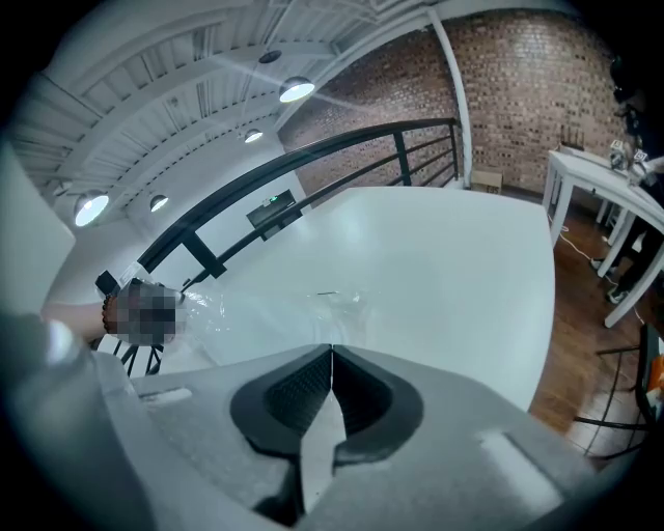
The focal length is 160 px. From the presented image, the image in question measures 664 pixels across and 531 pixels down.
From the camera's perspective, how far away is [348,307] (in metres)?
0.186

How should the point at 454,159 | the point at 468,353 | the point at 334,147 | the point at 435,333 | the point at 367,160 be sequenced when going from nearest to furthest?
the point at 468,353, the point at 435,333, the point at 334,147, the point at 454,159, the point at 367,160

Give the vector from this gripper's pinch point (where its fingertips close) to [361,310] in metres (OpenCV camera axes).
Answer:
(0.038, -0.002, 0.069)

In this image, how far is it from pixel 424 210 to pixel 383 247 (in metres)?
0.136

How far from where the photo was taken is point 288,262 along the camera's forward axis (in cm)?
31.9

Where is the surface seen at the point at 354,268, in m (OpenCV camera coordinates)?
(0.029, 0.002, 0.234)

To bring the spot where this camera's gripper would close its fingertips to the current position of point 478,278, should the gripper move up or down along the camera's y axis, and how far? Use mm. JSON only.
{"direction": "up", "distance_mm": 40}

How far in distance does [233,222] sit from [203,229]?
36.34 inches

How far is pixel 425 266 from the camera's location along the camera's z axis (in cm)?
18.5

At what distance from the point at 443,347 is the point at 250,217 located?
5524mm

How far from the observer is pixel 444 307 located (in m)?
0.137

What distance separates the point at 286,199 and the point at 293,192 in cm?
36.6

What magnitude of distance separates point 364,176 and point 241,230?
155.71 inches

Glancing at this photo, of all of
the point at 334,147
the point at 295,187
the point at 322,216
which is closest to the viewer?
the point at 322,216

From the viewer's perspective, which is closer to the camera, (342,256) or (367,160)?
(342,256)

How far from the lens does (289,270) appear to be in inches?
11.68

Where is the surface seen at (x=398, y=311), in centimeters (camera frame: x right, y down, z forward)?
(6.8, 4.8, 15.6)

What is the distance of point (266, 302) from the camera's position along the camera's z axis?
24.9cm

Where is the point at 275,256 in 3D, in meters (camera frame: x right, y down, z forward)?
(-0.144, -0.024, 0.366)

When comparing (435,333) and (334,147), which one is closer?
(435,333)

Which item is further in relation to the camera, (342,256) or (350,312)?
(342,256)

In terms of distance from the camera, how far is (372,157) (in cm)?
271.4

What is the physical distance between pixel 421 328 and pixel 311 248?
0.255 meters

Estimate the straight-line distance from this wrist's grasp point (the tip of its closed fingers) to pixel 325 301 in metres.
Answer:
0.100

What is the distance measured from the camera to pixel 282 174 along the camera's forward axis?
598mm

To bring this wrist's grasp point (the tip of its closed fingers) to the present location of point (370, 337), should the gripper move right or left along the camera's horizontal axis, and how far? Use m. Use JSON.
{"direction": "right", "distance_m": 0.043}

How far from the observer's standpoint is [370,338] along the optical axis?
14.7 cm
